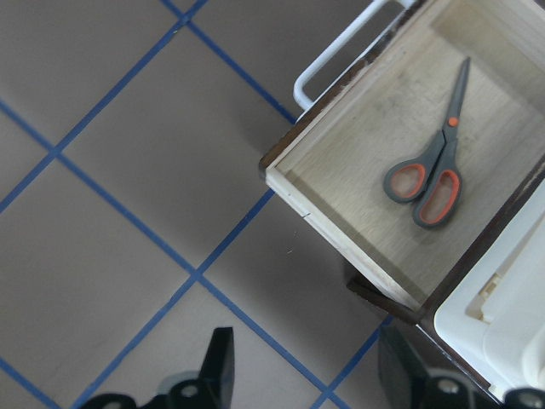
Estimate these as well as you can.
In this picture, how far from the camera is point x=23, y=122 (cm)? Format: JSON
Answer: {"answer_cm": 52.6}
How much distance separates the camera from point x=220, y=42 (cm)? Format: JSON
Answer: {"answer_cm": 55.4}
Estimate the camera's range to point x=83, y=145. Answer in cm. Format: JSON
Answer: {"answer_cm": 53.3}
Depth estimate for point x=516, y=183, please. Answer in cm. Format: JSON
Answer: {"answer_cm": 45.5}
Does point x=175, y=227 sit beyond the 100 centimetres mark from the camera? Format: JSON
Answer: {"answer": false}
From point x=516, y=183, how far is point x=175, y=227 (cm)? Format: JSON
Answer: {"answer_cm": 42.9}
